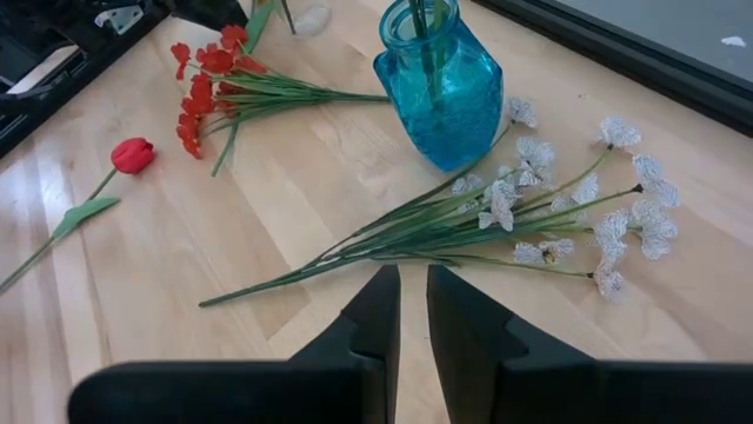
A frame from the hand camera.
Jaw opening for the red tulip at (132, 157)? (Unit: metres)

About 0.046 m.

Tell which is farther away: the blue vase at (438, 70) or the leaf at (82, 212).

The leaf.

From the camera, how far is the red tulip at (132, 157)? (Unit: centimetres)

About 43.6 cm.

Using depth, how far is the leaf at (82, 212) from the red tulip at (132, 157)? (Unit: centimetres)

About 9.7 cm.

